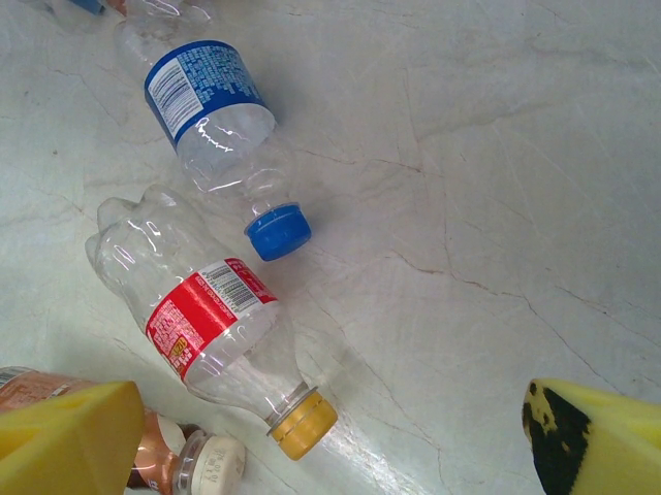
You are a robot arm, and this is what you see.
Checking: how far is the blue-labelled bottle @ column 212, row 103 from the red-labelled bottle @ column 207, row 325?
[a] 4 inches
[b] 3 inches
-> [a] 4 inches
How far are the surface at column 370, row 182 and the surface at column 228, row 269 from each other?
[a] 7 inches
[b] 2 inches
[c] 4 inches
[d] 15 inches
-> [c] 4 inches
camera to the red-labelled bottle @ column 207, row 325 distance pls
[a] 4 inches
[b] 7 inches
-> [b] 7 inches
